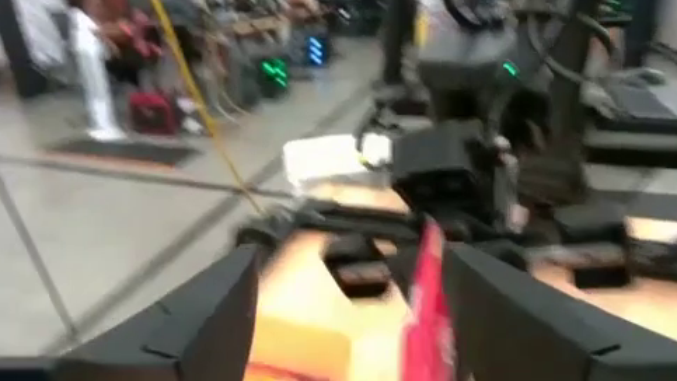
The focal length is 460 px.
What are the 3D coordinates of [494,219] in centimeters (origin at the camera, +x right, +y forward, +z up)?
(9.3, 28.0, -1.7)

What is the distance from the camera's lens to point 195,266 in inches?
86.26

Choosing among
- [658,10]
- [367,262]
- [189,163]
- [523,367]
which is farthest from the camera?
[189,163]

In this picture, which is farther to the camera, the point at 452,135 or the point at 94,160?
the point at 94,160

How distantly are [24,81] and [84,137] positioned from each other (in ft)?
4.44

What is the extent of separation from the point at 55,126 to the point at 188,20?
73.78 inches

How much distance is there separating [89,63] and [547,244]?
4468 mm

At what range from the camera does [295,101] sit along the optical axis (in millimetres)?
5037

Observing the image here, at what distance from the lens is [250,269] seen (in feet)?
0.31

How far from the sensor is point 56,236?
8.133ft

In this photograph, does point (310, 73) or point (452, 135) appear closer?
point (452, 135)

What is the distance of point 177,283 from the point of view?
2060 mm

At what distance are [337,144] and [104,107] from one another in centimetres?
318.0

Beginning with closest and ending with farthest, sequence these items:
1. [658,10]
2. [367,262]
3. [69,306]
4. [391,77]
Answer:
[367,262]
[391,77]
[69,306]
[658,10]

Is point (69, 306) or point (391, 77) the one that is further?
point (69, 306)

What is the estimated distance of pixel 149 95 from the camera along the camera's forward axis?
12.873 feet

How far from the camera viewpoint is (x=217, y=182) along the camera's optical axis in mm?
3102

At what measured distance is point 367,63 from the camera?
597.6 centimetres

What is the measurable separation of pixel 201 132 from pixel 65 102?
2273 mm

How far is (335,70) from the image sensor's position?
5.83 m

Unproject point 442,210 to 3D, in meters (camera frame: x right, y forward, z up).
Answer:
(0.063, 0.285, -0.013)

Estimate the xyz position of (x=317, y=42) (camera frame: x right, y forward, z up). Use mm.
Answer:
(-263, 5476, 1784)

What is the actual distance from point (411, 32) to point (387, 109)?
18.3 cm
